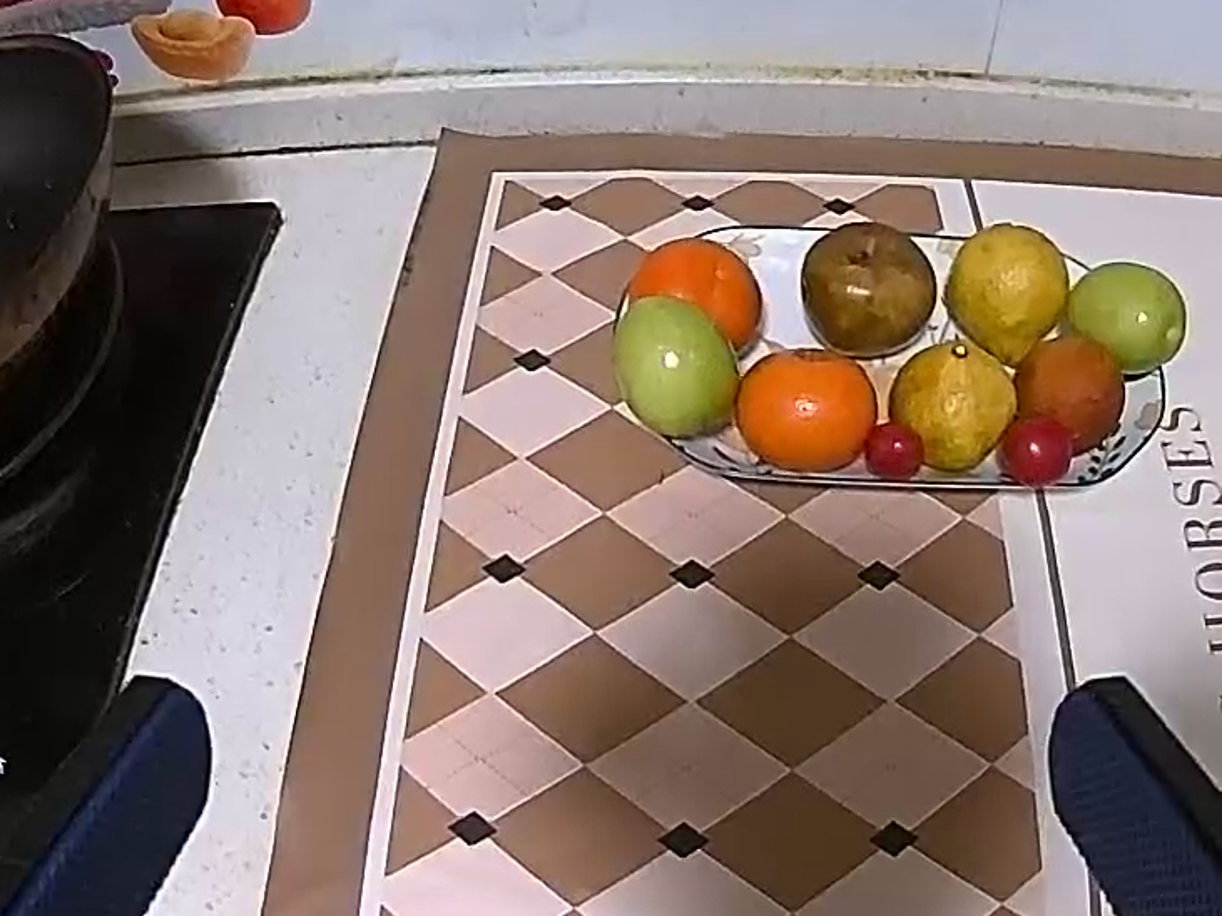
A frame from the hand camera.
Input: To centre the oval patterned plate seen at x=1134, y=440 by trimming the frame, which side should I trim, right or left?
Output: left
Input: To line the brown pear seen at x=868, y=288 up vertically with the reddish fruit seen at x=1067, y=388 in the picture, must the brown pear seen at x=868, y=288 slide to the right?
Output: yes
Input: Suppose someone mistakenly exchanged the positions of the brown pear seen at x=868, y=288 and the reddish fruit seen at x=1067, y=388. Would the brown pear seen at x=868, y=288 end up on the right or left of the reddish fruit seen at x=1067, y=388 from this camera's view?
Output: right
